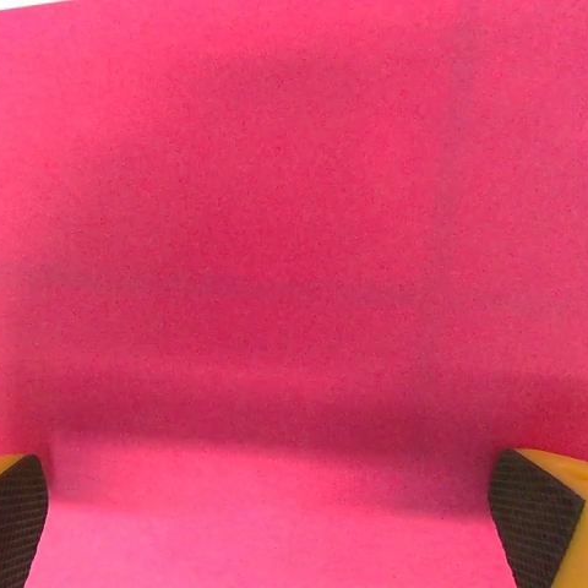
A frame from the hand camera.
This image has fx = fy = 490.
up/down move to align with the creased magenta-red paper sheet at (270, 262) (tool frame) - Up: 39mm.
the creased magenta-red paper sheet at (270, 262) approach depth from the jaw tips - 14mm.
